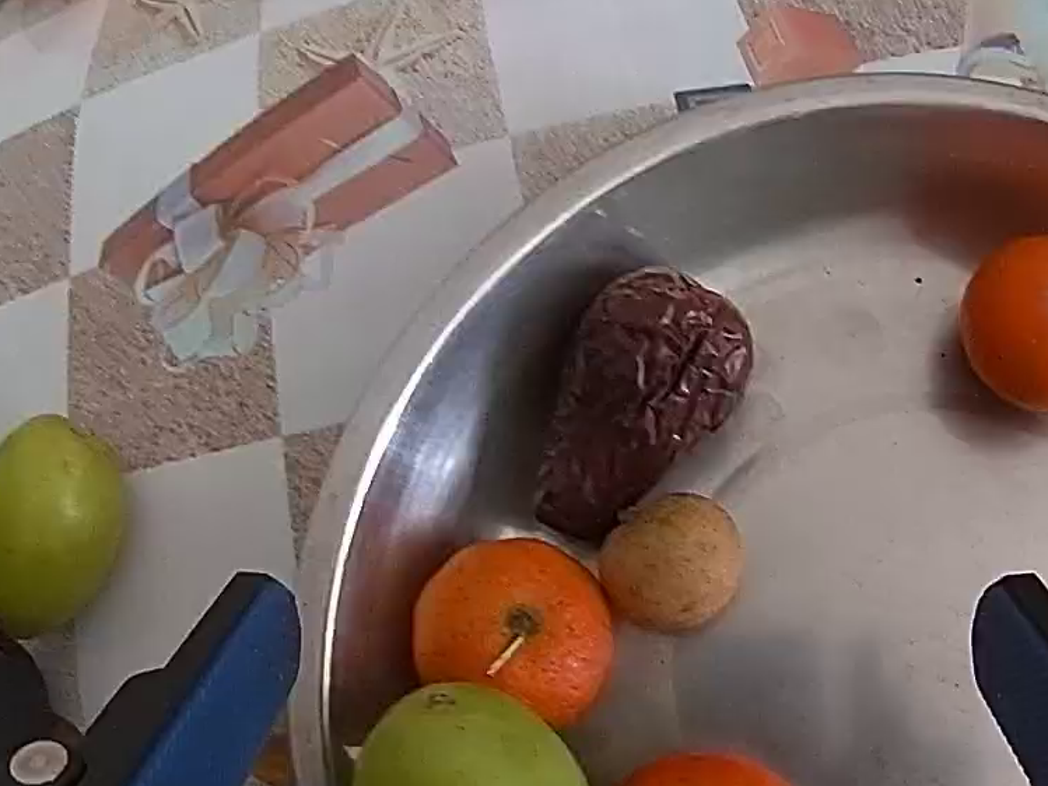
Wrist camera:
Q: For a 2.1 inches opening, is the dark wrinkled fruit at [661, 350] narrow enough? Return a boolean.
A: true
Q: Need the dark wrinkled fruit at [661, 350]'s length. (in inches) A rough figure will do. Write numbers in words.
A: two inches
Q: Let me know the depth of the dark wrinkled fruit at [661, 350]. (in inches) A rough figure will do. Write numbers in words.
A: six inches
